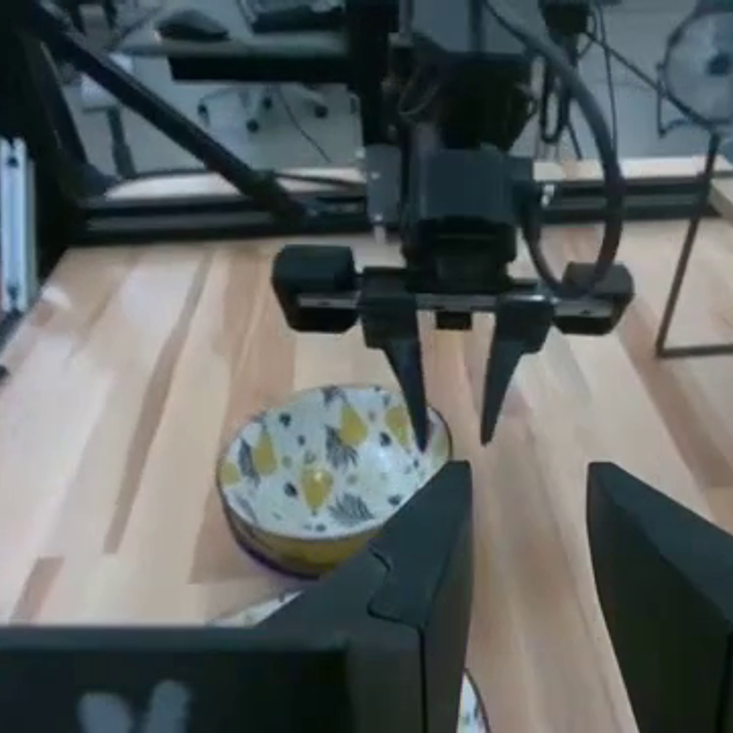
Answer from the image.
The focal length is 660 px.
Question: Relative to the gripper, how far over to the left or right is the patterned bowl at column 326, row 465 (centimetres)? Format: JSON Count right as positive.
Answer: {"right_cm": -9.4}

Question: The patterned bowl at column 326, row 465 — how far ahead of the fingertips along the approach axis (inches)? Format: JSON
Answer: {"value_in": 10.0}

